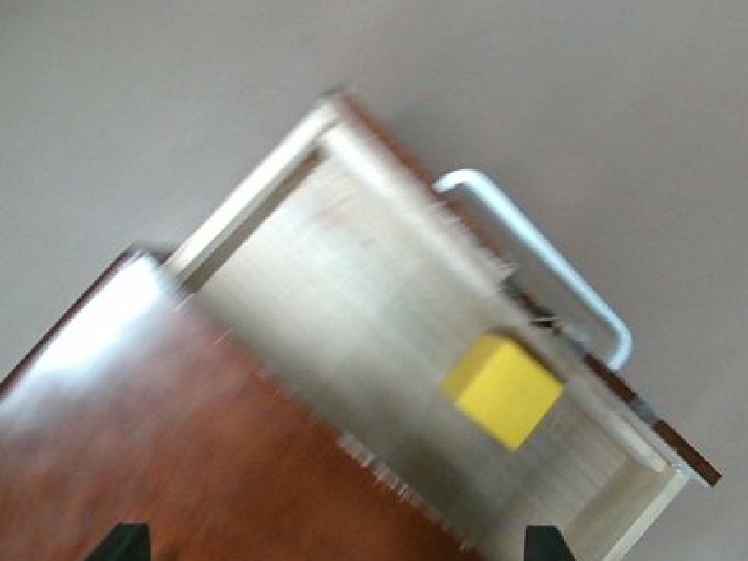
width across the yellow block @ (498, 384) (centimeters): 6.2
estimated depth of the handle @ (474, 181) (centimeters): 39.9
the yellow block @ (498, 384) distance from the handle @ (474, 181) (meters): 0.126
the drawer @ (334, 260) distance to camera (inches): 16.2
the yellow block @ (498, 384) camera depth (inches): 15.0
